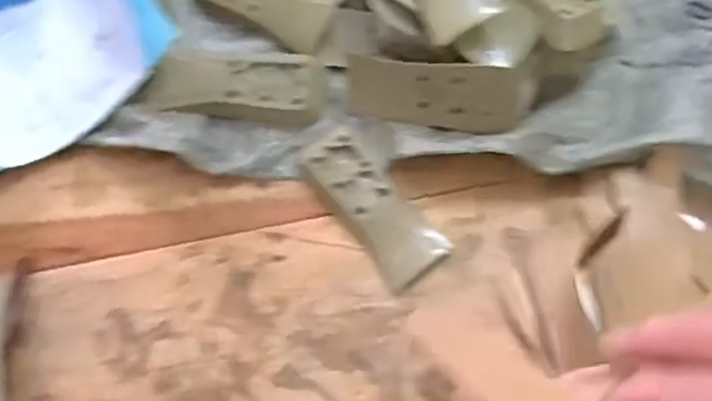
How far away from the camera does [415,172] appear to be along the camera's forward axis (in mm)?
426

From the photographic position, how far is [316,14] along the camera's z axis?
418 millimetres

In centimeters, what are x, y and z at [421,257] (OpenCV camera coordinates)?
(3.8, 3.3, 37.7)

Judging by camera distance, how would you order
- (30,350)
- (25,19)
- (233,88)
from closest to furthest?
(30,350), (233,88), (25,19)

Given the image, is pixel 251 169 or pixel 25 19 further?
pixel 25 19

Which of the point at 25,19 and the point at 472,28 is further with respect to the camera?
the point at 25,19

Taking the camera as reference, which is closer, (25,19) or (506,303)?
(506,303)

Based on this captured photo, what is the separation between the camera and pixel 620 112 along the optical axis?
407 millimetres

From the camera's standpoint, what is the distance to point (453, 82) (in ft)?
1.26

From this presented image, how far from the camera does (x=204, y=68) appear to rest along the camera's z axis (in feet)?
1.32

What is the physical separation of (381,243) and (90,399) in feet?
0.59

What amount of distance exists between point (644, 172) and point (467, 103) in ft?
0.37

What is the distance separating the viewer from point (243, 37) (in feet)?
1.46

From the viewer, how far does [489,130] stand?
15.44 inches

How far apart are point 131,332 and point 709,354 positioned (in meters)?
0.29

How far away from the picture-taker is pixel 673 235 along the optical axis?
0.37 metres

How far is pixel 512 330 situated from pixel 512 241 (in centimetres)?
5.5

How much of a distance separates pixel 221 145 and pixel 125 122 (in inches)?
2.29

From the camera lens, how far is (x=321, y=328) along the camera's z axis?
0.38 metres

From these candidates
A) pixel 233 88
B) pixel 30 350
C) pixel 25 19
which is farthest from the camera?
pixel 25 19

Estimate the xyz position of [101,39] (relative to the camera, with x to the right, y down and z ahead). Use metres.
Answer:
(-0.161, -0.101, 0.416)

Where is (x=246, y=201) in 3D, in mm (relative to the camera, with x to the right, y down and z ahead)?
(-68, 1, 409)

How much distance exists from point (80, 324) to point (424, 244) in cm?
20.0
